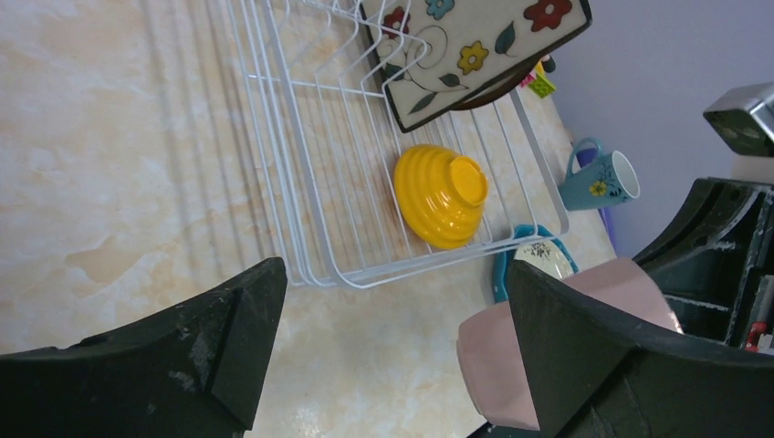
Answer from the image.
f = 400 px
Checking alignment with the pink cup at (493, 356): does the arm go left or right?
right
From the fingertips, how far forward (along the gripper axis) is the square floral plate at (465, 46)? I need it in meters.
roughly 0.318 m
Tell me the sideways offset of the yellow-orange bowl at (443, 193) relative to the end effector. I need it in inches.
2.0 in to the right
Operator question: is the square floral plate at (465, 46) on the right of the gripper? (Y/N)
Y
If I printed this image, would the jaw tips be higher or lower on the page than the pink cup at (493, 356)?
higher
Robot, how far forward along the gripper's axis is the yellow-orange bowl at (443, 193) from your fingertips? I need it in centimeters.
roughly 19.7 cm
